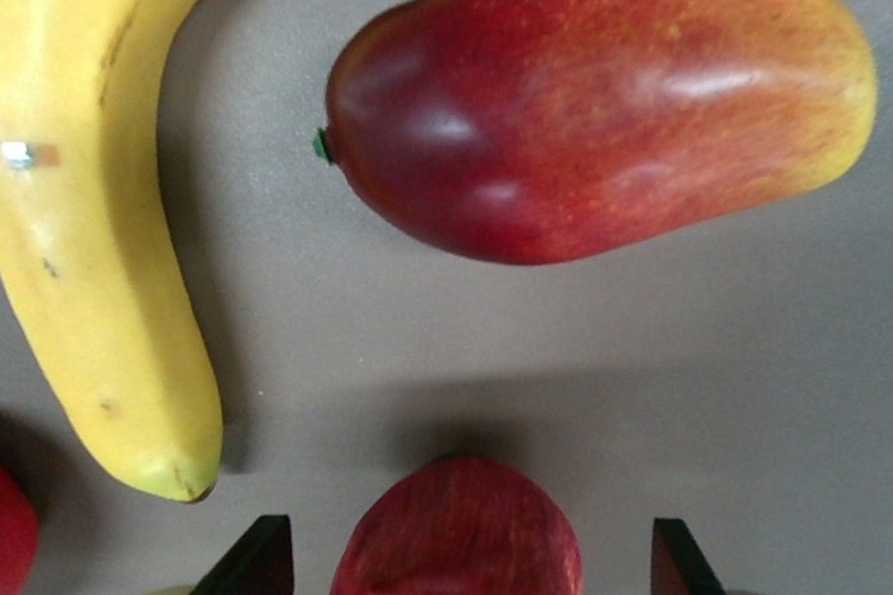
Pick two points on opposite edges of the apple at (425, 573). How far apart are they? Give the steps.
Physical size ≈ 6.6 cm
Edge pixels: (335, 573), (581, 573)
Apparent size = 581 - 335 = 246 px
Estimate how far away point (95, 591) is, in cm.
22.5
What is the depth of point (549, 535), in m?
0.162
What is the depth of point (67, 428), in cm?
20.5
